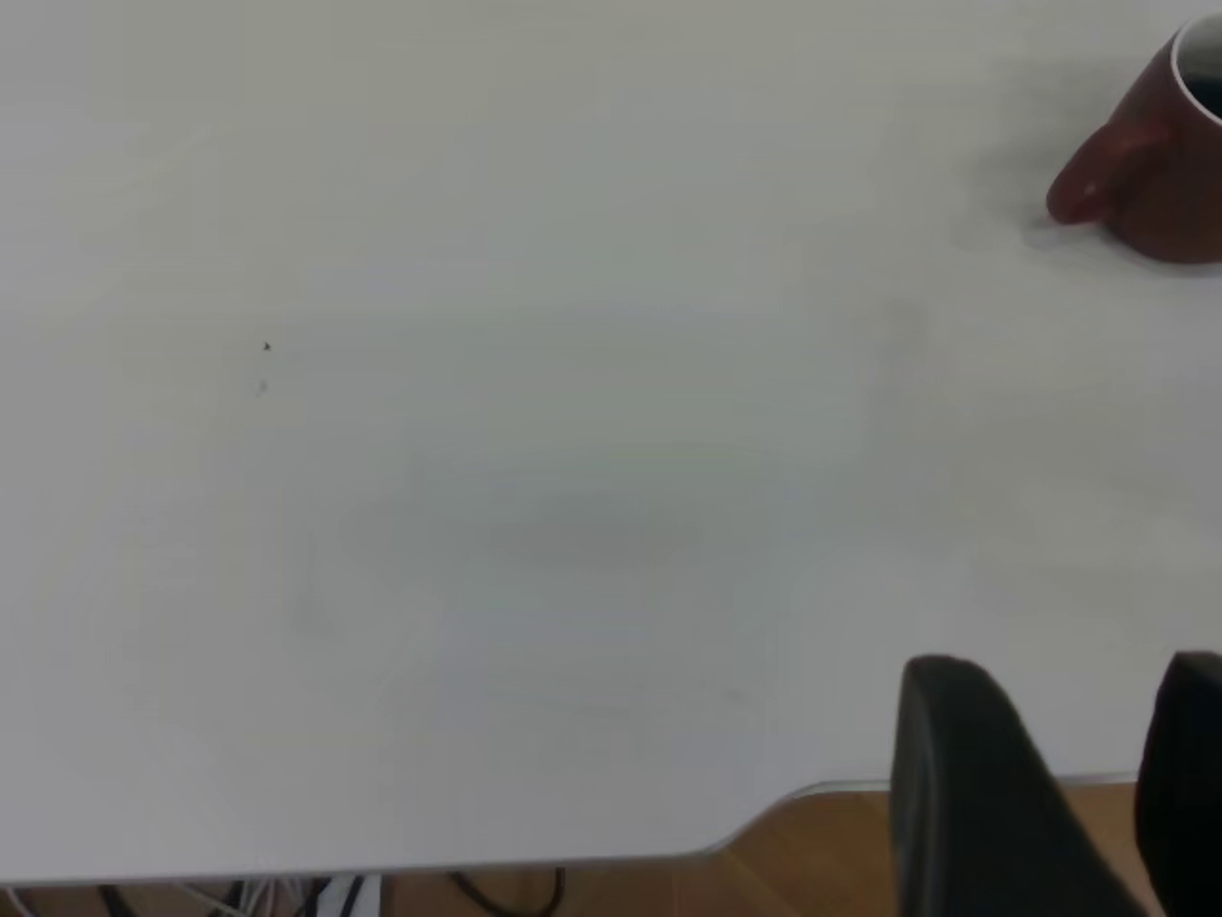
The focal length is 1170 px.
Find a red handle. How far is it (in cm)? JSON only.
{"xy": [1117, 153], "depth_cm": 52.1}
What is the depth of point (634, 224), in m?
0.585
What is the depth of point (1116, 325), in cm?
56.3
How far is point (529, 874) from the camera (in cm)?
123.3
